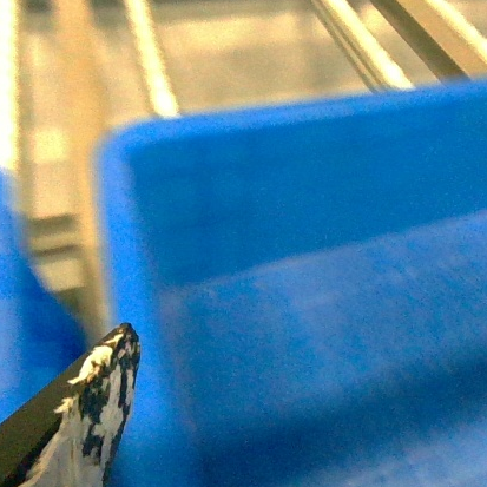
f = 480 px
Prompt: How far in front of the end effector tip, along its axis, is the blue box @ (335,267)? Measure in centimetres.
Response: Around 25.1 cm to go.

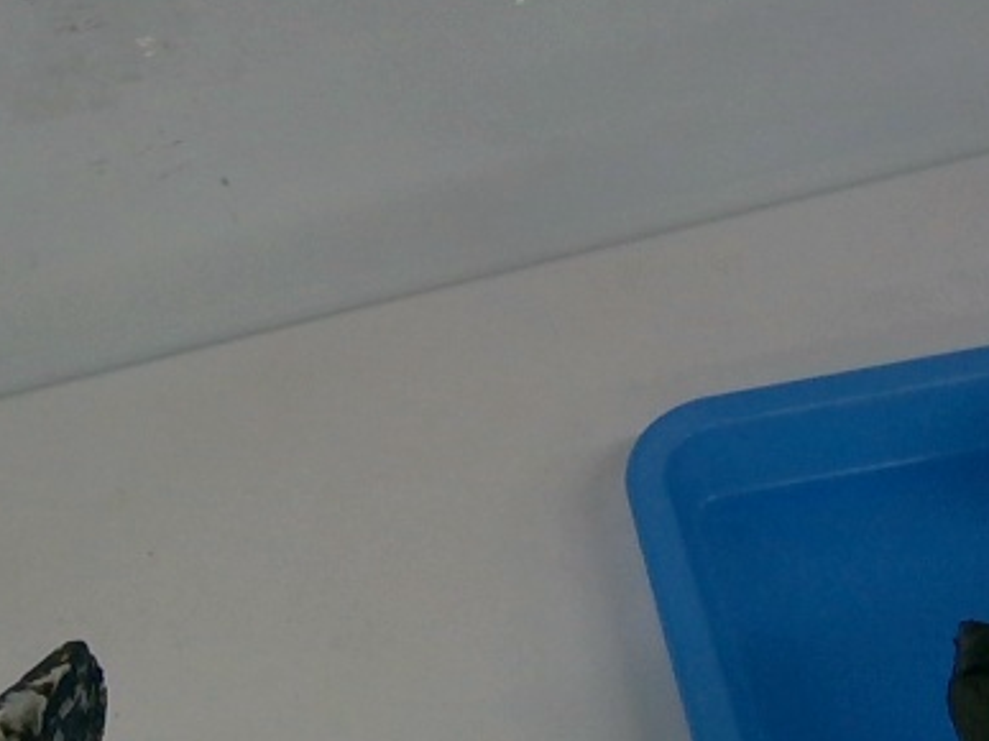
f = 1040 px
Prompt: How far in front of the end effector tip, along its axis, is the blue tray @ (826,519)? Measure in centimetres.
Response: Around 22.2 cm to go.

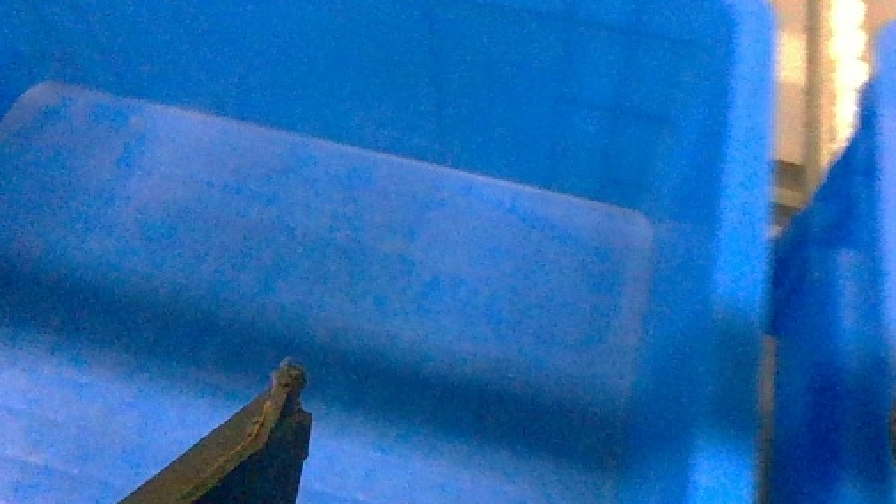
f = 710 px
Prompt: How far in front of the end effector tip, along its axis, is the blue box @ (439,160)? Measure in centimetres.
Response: Around 30.4 cm to go.

